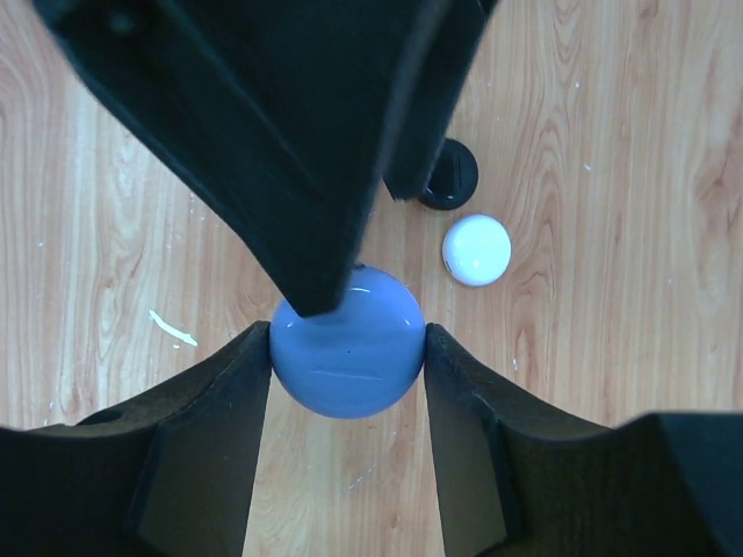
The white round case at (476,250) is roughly 1.9 inches across.
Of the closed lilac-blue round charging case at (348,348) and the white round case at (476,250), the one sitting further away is the white round case.
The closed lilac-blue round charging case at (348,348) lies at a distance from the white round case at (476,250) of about 7.7 inches.
